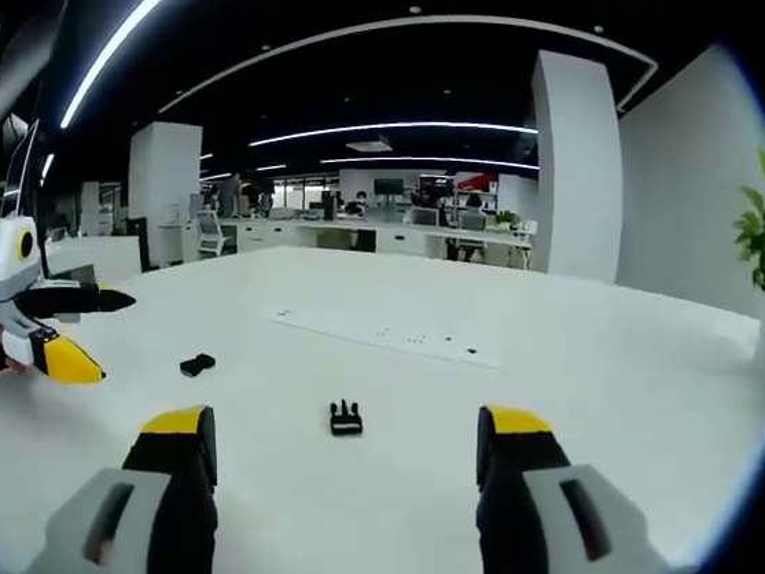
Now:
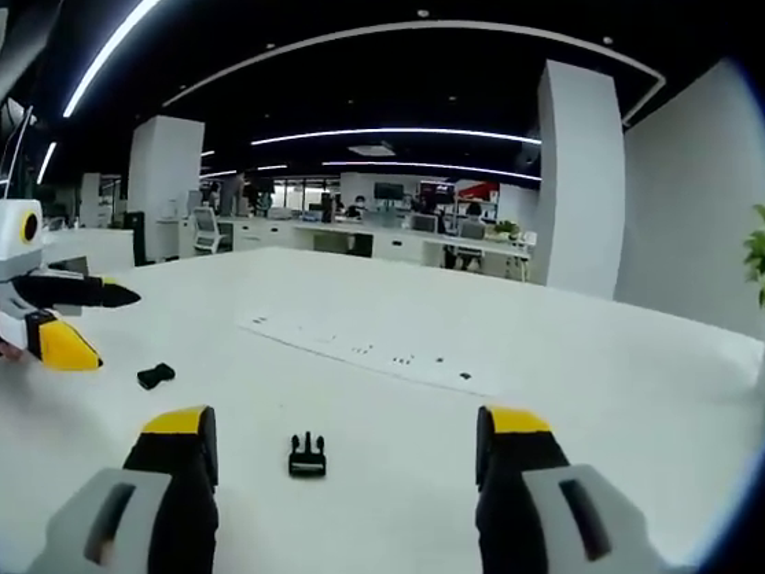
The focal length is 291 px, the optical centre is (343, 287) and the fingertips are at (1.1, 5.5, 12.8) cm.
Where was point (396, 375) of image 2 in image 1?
[411, 352]
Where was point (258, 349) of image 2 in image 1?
[285, 337]
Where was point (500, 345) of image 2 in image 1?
[502, 326]
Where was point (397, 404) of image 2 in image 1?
[414, 375]
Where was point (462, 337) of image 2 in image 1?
[466, 321]
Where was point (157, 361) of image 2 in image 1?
[195, 353]
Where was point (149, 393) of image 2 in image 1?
[192, 380]
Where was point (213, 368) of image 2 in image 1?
[246, 358]
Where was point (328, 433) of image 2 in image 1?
[359, 400]
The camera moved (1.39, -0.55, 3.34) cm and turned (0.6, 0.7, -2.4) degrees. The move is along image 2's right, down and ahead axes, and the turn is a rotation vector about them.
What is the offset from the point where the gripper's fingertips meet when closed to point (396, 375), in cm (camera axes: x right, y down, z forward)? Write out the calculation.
Match in image 1: (411, 352)
Lens distortion: too large to triangulate
Estimated depth ≈ 23.0 cm
Right of the camera ≈ 4.3 cm
Down from the camera ≈ 7.3 cm
From the fingertips = (right, down, depth) - fingertips = (4.3, 7.3, 23.0) - (1.1, 5.5, 12.8) = (3.2, 1.8, 10.2) cm
Would the fingertips close on that exact spot? no
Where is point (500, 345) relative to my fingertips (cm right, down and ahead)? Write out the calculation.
Match in image 1: (502, 326)
Lens distortion: too large to triangulate
Estimated depth ≈ 28.8 cm
Right of the camera ≈ 17.6 cm
Down from the camera ≈ 6.5 cm
From the fingertips = (right, down, depth) - fingertips = (17.6, 6.5, 28.8) - (1.1, 5.5, 12.8) = (16.5, 1.0, 16.0) cm
Would the fingertips close on that exact spot? no
